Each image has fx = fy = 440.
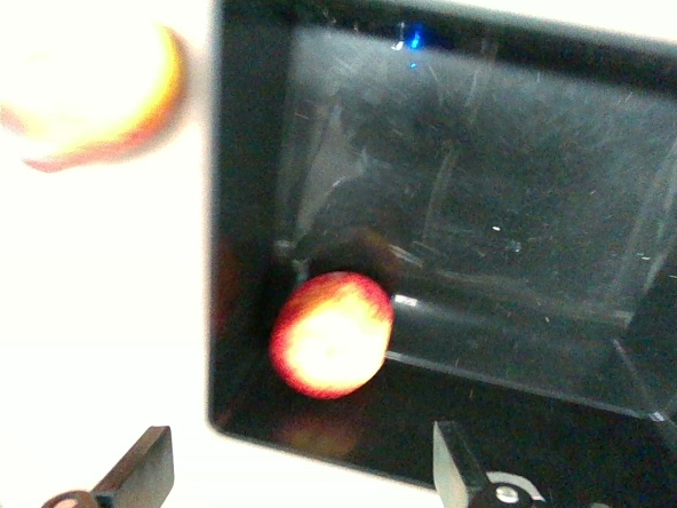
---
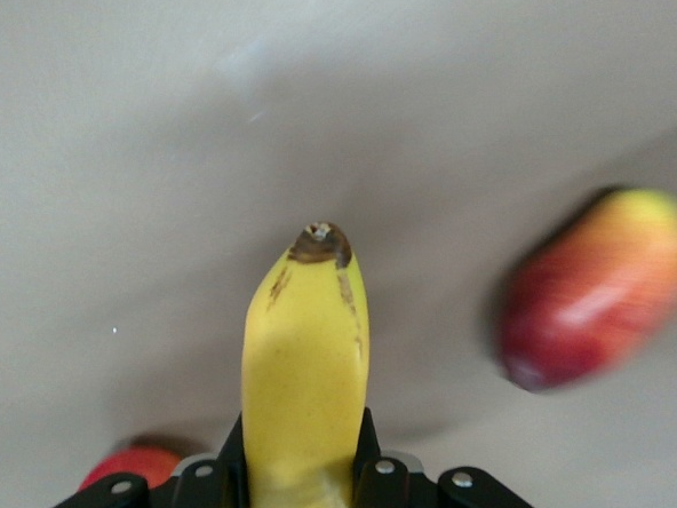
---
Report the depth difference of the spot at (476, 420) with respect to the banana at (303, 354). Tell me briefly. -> Estimated 7.7 in.
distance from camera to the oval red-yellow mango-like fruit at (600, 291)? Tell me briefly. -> Approximately 8.6 in.
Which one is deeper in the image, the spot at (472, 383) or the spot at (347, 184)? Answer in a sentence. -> I'd go with the spot at (472, 383).
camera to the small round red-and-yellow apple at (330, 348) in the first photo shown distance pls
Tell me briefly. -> Around 10.4 in.
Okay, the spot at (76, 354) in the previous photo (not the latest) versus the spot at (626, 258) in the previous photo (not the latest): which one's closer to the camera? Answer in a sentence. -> Pretty sure it's the spot at (626, 258) in the previous photo (not the latest).
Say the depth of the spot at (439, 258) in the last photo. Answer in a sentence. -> The camera is 10.1 in from the spot at (439, 258) in the last photo.
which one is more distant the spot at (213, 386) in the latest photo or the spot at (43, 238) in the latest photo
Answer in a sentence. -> My answer is the spot at (213, 386) in the latest photo.
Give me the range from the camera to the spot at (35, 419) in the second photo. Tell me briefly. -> Maybe 11.2 in.
